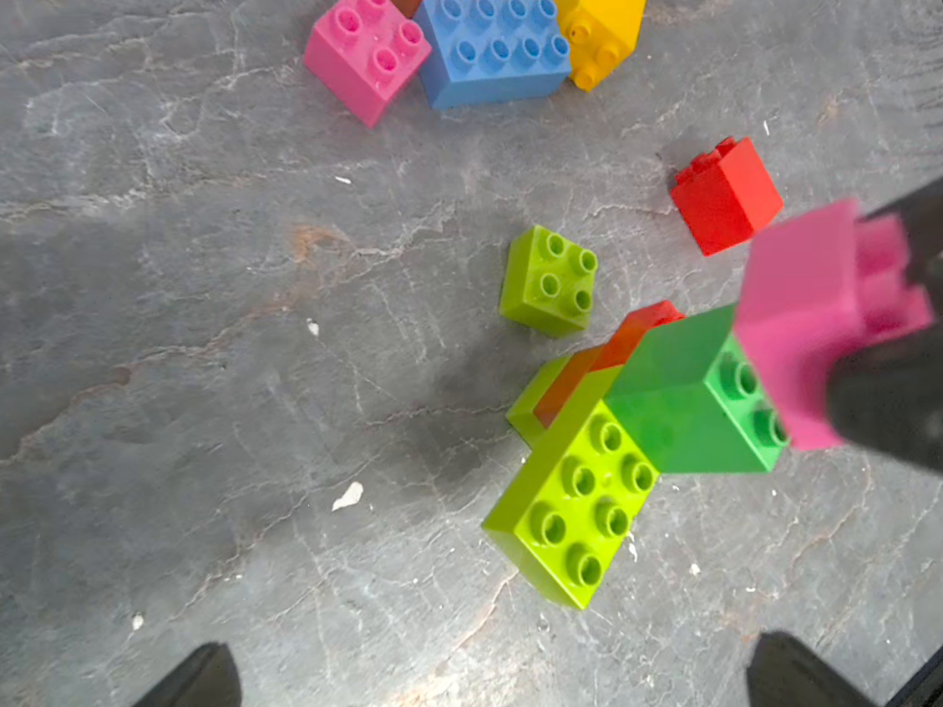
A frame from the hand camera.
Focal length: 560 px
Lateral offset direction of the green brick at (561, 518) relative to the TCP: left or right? Right
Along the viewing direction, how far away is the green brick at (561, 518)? 15.5 cm
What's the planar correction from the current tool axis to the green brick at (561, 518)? Right by 2.1 cm; down by 2.1 cm
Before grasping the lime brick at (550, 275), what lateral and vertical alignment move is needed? Right by 2.4 cm; up by 1.6 cm
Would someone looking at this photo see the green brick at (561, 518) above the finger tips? Yes
